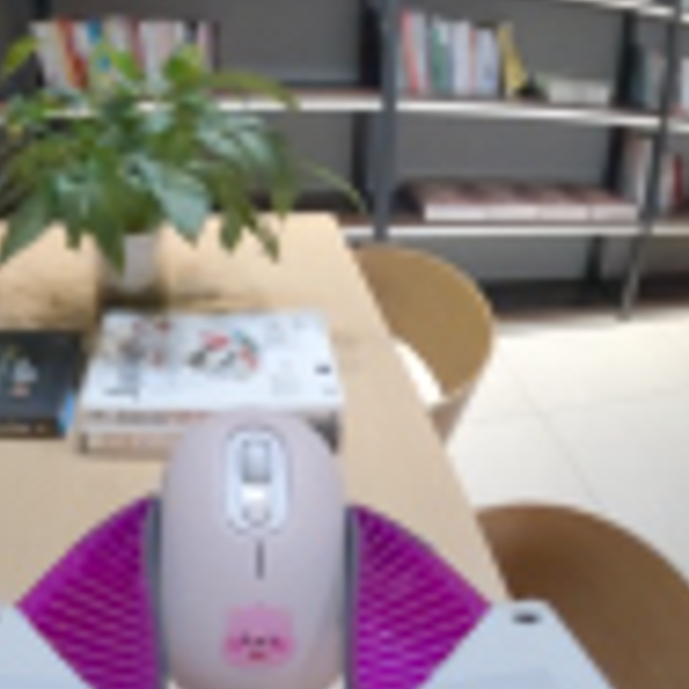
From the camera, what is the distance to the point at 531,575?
66.7 centimetres

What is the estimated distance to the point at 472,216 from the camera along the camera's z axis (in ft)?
7.091

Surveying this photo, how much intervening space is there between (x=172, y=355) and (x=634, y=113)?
2.143 m

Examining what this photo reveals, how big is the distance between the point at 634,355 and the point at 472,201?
90.1cm

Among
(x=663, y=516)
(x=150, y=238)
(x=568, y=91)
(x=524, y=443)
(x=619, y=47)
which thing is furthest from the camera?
(x=619, y=47)

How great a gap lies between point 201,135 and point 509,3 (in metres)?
1.918

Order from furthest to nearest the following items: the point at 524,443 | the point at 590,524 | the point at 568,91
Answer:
the point at 568,91 → the point at 524,443 → the point at 590,524

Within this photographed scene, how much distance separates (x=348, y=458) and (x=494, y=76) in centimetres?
182.8

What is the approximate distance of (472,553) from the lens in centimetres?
55.5

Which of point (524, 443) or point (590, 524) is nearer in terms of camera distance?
point (590, 524)

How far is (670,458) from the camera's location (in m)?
1.846

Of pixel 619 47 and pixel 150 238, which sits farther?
pixel 619 47

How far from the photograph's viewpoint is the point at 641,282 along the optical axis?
282.3 cm

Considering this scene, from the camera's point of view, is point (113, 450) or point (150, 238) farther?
point (150, 238)

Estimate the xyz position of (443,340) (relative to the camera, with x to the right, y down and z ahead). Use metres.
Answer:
(0.169, -0.004, 1.083)

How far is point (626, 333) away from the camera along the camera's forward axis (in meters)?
2.490

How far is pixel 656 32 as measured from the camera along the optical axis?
222.1cm

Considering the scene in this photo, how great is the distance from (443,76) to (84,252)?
1.449 metres

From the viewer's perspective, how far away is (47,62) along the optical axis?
170.0 centimetres

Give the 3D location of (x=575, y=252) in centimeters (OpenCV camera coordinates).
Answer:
(104.8, -38.0, 273.5)

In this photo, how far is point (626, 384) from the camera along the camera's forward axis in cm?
218.3

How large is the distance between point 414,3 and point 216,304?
1636mm

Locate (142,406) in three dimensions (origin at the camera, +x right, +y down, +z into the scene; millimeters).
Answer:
(-197, 65, 613)
